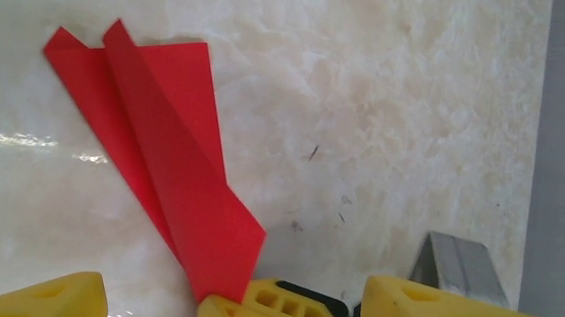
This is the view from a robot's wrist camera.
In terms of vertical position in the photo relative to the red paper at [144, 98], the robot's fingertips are further down.
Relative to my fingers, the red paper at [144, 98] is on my left.
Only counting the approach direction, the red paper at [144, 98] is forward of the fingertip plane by 0.10 m.
